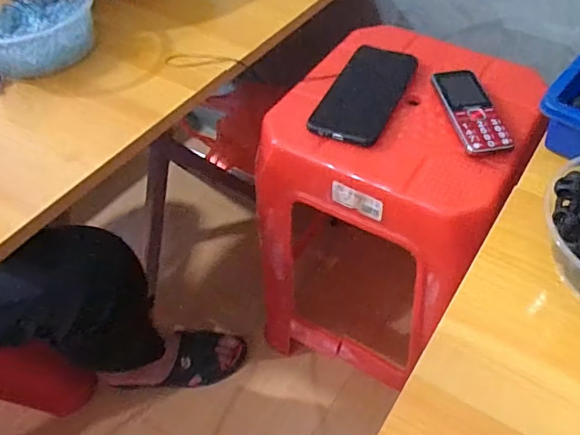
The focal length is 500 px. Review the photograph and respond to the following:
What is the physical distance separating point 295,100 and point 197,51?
141 mm

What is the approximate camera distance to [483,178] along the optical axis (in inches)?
18.92

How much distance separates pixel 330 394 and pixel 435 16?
0.630 metres

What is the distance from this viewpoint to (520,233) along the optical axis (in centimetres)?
39.2

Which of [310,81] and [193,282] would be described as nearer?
[310,81]

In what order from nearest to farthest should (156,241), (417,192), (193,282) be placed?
1. (417,192)
2. (156,241)
3. (193,282)

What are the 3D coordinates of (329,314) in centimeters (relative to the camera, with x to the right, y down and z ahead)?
(9.1, 20.7, 104.9)

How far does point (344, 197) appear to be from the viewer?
0.528m

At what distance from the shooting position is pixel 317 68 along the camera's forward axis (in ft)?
2.030

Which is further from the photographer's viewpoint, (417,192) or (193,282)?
(193,282)

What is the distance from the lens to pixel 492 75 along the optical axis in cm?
58.7

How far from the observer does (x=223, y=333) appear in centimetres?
93.6

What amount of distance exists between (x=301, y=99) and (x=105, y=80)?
0.729 feet

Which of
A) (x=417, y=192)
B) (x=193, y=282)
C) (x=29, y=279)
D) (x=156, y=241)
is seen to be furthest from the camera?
(x=193, y=282)

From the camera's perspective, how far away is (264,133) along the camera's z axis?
1.887 feet

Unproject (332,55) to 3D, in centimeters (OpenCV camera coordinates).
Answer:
(5.9, -20.3, 63.0)

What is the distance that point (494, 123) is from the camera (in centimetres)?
50.0

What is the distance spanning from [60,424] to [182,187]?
489 mm

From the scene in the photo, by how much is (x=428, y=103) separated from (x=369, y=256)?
1.768 feet

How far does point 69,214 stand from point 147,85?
0.578ft

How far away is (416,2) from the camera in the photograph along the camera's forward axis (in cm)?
70.7

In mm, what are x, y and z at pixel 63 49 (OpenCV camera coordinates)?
(-239, -182, 604)
